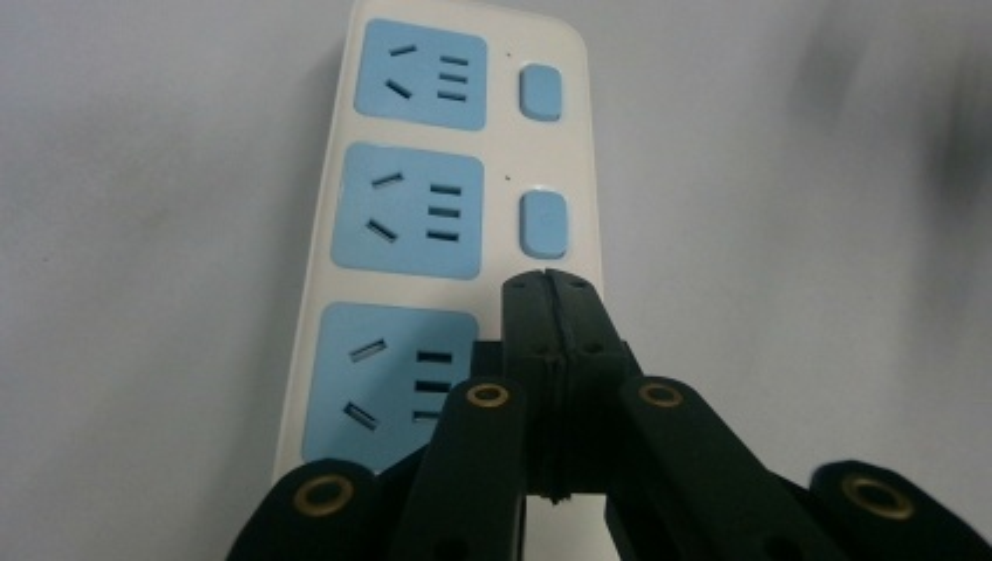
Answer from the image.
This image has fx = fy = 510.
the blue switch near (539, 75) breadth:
0.012 m
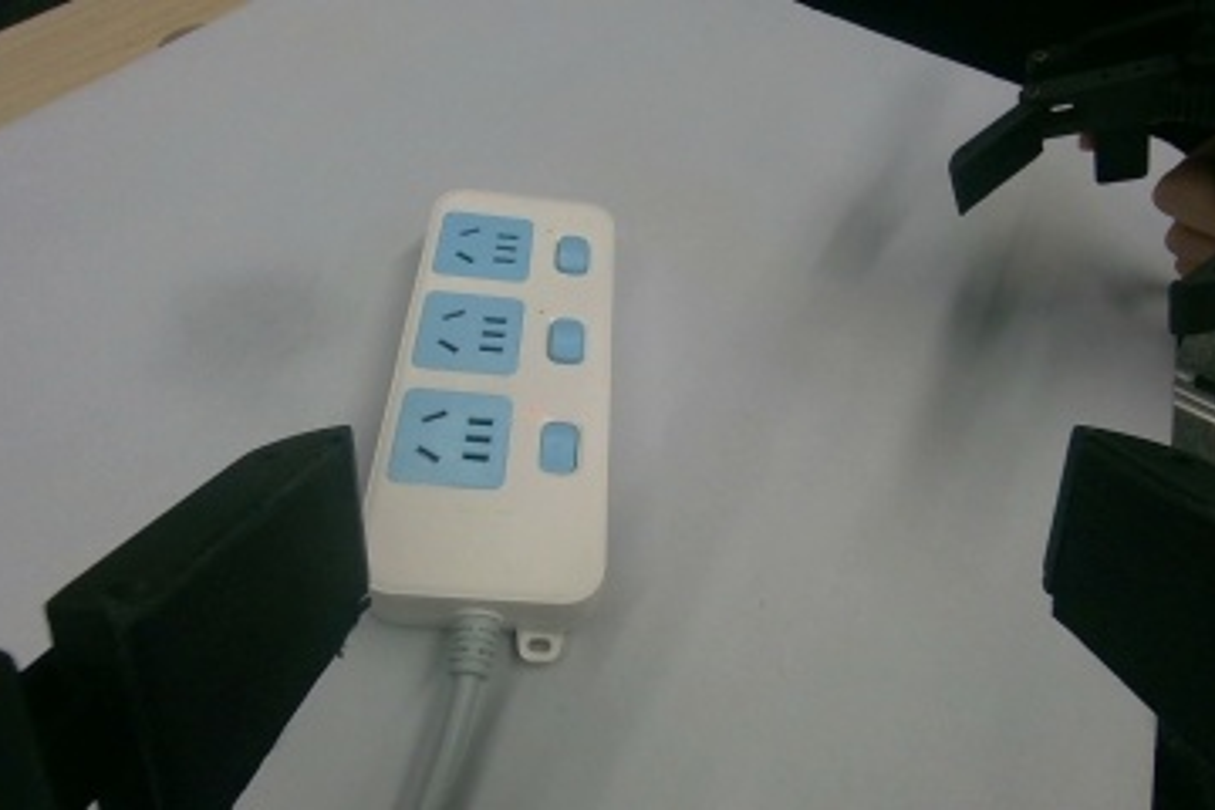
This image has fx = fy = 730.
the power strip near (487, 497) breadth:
0.068 m
